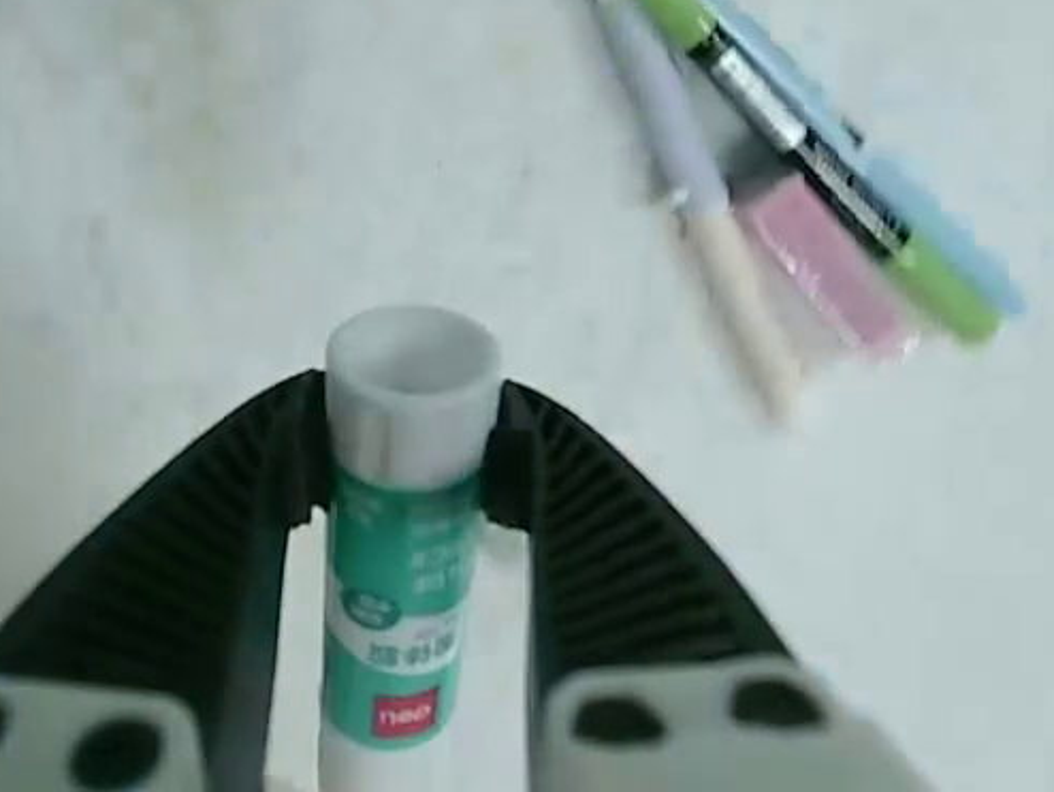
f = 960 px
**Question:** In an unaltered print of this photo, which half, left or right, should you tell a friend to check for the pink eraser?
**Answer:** right

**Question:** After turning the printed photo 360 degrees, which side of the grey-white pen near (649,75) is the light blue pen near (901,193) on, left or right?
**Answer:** right

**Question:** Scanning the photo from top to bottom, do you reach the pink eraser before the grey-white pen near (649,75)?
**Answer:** no

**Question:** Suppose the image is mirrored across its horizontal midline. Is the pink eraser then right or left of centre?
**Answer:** right

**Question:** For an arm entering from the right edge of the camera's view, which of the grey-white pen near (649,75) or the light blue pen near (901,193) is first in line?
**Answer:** the light blue pen

